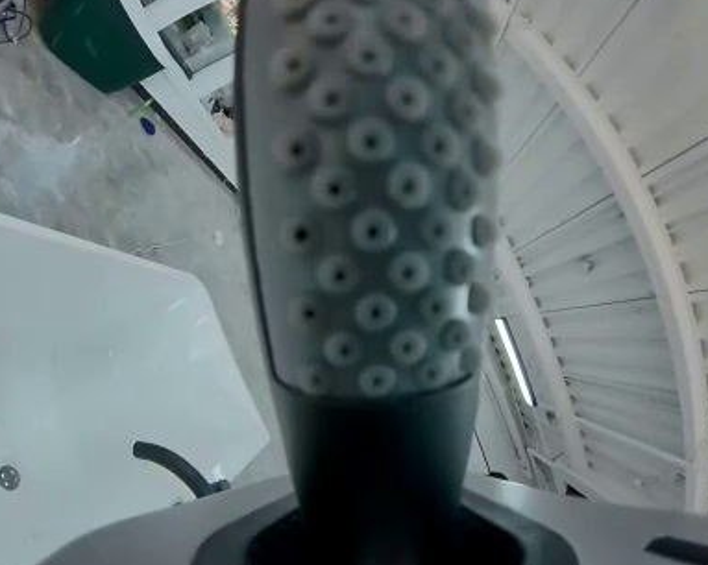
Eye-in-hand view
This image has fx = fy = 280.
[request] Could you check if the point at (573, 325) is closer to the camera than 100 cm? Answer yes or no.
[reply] No
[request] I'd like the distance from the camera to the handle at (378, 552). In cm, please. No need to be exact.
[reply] 5
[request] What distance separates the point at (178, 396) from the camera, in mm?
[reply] 960
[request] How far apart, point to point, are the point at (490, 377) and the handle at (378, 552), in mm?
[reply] 4499
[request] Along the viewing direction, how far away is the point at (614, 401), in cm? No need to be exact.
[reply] 175
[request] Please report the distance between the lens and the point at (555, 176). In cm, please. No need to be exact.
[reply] 184
